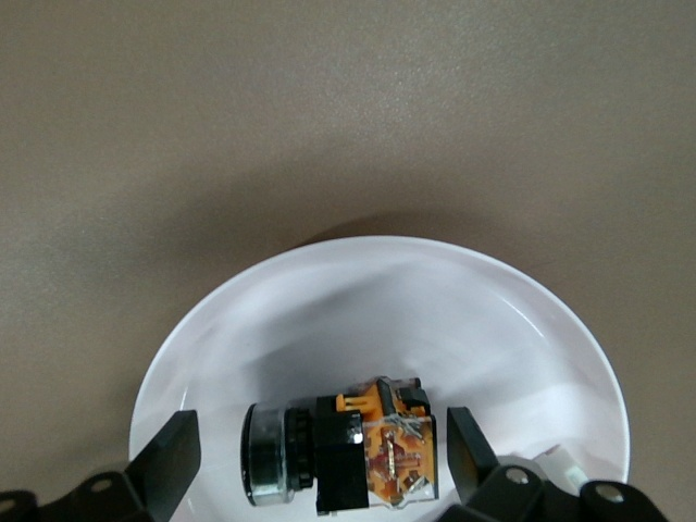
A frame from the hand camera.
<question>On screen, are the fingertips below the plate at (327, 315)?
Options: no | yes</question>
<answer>yes</answer>
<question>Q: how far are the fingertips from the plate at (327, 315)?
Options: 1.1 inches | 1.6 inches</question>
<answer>1.6 inches</answer>
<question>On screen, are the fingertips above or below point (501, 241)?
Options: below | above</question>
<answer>below</answer>
